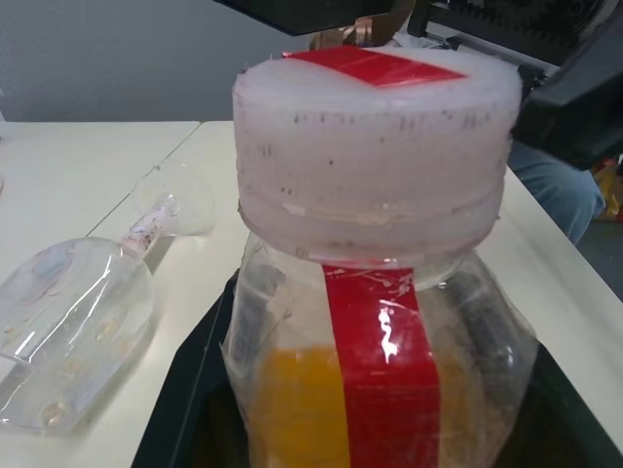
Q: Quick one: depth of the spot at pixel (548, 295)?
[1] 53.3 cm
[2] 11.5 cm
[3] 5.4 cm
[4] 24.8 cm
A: [4] 24.8 cm
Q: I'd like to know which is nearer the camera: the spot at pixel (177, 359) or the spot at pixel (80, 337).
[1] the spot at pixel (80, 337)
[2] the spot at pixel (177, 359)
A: [2] the spot at pixel (177, 359)
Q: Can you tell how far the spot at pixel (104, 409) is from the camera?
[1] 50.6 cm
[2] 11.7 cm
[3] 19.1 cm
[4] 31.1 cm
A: [3] 19.1 cm
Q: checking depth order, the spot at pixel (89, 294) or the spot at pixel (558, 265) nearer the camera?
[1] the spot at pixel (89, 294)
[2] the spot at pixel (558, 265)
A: [1] the spot at pixel (89, 294)
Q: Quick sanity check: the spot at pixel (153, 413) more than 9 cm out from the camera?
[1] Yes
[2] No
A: [2] No
